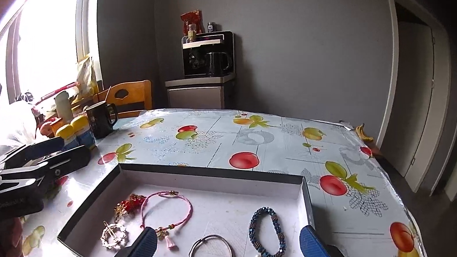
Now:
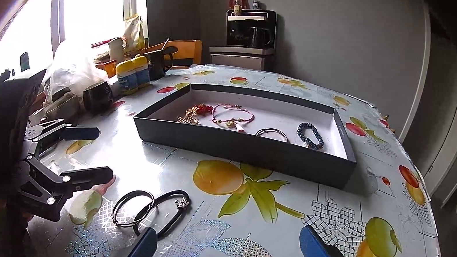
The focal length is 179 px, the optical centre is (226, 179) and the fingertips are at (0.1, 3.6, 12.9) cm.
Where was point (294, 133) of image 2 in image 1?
[244, 236]
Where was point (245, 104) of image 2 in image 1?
[184, 186]
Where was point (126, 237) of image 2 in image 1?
out of view
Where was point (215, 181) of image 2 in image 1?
out of view
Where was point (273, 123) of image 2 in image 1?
[217, 216]
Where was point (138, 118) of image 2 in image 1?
[59, 239]
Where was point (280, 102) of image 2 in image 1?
[227, 180]
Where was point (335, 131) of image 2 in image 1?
[303, 211]
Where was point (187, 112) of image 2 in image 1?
[115, 210]
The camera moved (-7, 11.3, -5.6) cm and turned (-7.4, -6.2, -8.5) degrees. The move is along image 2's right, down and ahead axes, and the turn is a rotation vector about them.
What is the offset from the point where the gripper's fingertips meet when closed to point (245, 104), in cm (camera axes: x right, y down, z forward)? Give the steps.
Same point in image 1: (184, 186)
Lens distortion: too large to triangulate
Depth by eye ~ 32.2 cm
Right of the camera ~ 3.7 cm
Down from the camera ~ -14.6 cm
From the fingertips = (right, down, depth) - fingertips = (3.7, -14.6, 32.2) - (0.1, 3.6, 12.9) = (3.6, -18.2, 19.3) cm
Between the fingers? no
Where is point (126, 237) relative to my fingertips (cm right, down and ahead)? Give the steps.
Same point in image 1: out of view, so can't triangulate
Depth by eye ~ 14.0 cm
Right of the camera ~ -9.3 cm
Down from the camera ~ 5.3 cm
From the fingertips = (right, down, depth) - fingertips = (-9.3, 5.3, 14.0) - (0.1, 3.6, 12.9) = (-9.4, 1.7, 1.1) cm
Between the fingers? no
